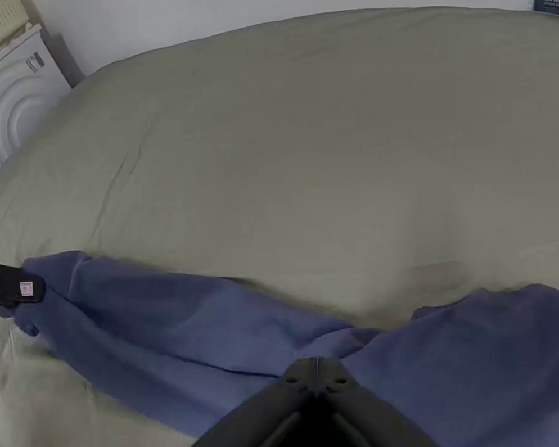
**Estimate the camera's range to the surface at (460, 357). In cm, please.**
15.6 cm

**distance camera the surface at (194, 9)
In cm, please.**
91.8 cm

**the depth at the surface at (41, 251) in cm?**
43.2 cm

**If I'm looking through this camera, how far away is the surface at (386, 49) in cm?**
52.3 cm

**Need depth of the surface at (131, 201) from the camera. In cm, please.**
42.6 cm

